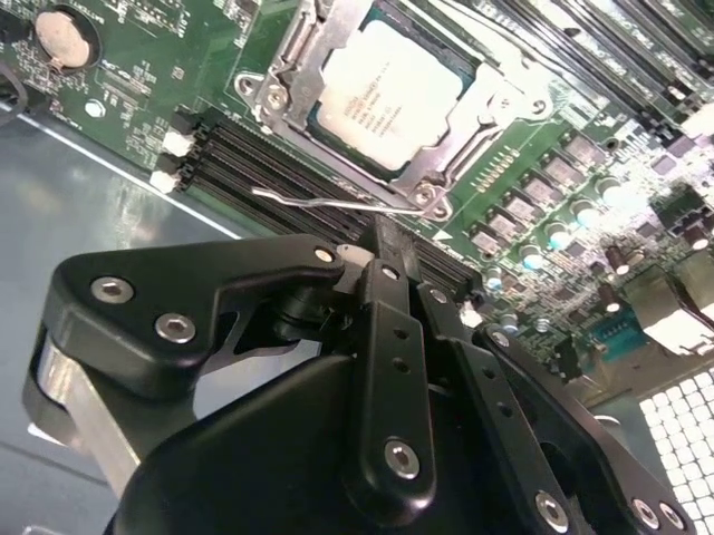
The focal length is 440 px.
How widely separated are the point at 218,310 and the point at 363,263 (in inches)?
2.33

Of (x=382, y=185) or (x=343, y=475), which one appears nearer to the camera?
(x=343, y=475)

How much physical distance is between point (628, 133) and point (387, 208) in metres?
0.095

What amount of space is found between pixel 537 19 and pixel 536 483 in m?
0.138

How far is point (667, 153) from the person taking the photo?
0.537 ft

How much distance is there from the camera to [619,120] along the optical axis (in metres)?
0.159

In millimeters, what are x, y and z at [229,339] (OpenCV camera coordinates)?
(-28, 17, 97)

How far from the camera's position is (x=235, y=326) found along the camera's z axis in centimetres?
9.7

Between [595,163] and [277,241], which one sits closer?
[277,241]

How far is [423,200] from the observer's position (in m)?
0.184

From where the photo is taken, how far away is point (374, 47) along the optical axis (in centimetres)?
14.9

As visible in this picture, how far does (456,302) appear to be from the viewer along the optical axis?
0.209 metres

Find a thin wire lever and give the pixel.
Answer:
(324, 202)

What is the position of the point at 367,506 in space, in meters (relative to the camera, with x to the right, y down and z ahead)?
(0.002, 0.034, 0.061)

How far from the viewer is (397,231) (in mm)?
156

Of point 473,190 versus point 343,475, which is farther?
point 473,190

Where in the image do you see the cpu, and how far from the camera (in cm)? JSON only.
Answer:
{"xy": [385, 96], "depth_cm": 15.8}

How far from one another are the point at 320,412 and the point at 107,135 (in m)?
0.179

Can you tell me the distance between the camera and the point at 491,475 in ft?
0.243
